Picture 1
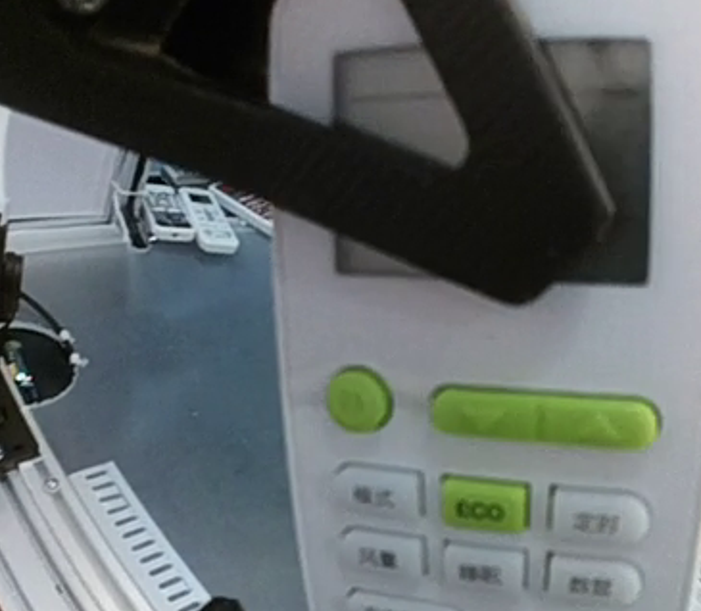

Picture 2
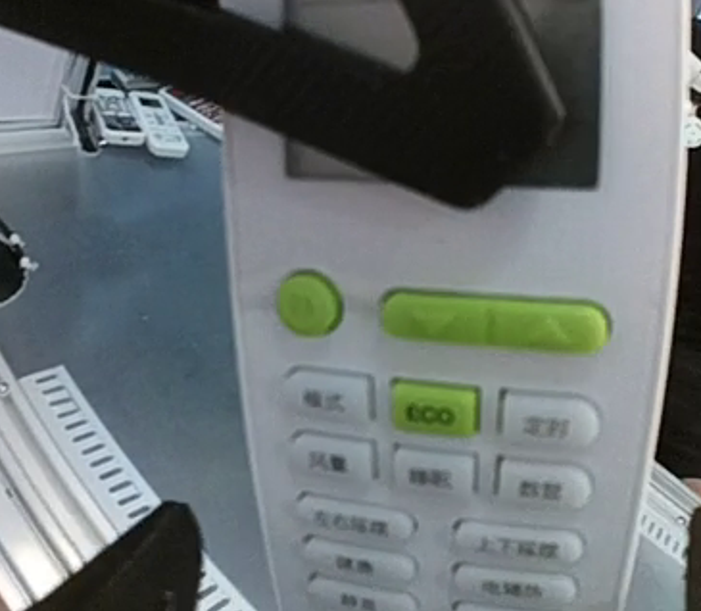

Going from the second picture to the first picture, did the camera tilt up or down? up
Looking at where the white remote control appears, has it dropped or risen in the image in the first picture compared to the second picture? dropped
